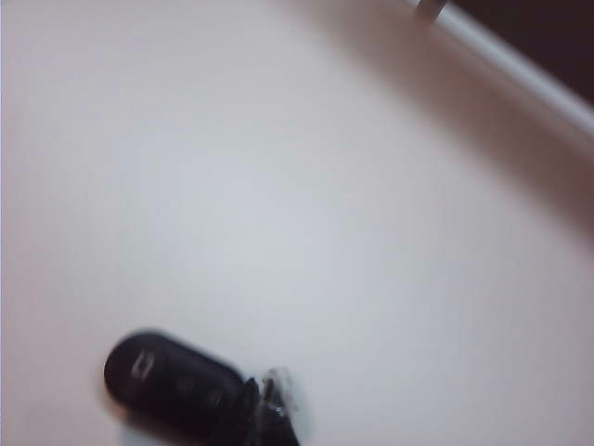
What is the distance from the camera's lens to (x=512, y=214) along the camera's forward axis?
0.331 metres

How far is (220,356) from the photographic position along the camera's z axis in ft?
0.730

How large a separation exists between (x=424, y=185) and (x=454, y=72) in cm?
15.2

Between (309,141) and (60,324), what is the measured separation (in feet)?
0.647

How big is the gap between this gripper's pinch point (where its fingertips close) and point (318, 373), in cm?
14.4

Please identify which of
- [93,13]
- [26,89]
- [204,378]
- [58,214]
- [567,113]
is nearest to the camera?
[204,378]

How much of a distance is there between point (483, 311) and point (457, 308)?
0.019 meters

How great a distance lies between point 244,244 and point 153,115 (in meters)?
0.113

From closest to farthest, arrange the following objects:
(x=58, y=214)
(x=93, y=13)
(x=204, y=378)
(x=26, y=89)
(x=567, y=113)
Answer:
(x=204, y=378) → (x=58, y=214) → (x=26, y=89) → (x=93, y=13) → (x=567, y=113)

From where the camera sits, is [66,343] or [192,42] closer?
[66,343]

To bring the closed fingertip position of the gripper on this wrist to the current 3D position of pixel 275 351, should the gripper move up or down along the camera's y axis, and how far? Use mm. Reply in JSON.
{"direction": "down", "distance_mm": 34}

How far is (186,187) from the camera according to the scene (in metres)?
0.268

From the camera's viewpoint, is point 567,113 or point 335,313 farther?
point 567,113

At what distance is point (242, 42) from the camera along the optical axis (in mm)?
350

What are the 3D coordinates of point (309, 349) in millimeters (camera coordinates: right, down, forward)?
(4, 72, 237)

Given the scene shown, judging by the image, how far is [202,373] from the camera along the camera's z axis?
20.2cm

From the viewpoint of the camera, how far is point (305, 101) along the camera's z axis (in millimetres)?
335

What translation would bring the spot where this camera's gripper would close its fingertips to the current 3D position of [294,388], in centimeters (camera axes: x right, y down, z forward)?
(0.5, 5.1, 12.8)

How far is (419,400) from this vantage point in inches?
9.39

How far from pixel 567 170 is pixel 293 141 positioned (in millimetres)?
251

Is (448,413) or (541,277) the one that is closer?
(448,413)

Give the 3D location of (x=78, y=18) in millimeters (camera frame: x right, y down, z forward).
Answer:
(-167, -152, 316)

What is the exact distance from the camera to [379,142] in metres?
0.334

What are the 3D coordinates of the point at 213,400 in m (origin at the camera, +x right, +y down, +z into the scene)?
(-0.041, 0.083, 0.197)

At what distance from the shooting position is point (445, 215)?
313mm

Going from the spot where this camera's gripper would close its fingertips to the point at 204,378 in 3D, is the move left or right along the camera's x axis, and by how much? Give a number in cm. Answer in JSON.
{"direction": "left", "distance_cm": 3.7}

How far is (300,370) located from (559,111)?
372 mm
